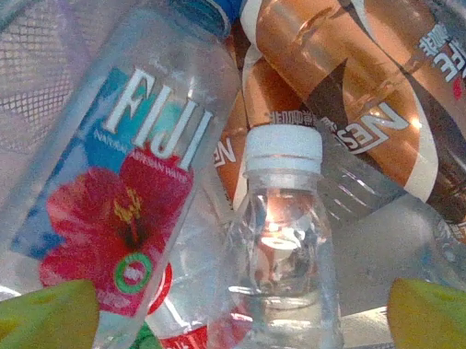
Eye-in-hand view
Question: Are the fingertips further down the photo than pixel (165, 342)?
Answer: No

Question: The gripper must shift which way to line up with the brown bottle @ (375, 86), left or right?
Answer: Right

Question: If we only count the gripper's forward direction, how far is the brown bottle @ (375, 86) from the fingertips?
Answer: 5.9 cm

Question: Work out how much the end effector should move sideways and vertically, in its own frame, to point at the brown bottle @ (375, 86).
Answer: Right: 4.8 cm; up: 4.0 cm

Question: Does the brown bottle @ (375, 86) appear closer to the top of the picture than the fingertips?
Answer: Yes

